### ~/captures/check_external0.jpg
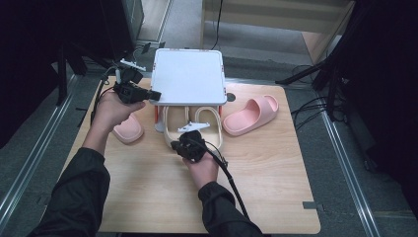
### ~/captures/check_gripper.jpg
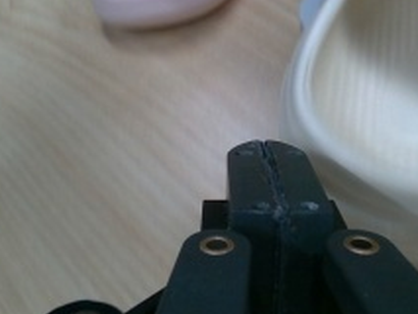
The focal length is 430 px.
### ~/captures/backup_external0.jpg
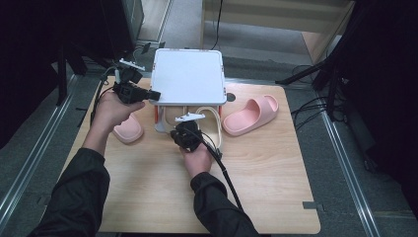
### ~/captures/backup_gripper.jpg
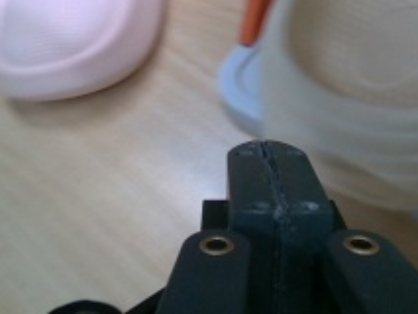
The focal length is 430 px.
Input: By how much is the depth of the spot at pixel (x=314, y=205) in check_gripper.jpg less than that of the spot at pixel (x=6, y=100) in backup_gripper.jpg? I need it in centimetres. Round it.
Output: 15
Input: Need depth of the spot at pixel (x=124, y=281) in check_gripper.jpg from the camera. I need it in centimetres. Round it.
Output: 17
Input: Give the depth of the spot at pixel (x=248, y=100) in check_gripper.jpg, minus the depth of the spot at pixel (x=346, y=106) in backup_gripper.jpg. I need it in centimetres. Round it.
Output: 9
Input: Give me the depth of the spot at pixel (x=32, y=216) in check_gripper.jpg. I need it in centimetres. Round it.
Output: 20
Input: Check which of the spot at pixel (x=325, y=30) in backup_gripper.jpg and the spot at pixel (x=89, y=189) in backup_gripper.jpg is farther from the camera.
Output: spot at pixel (x=89, y=189) in backup_gripper.jpg
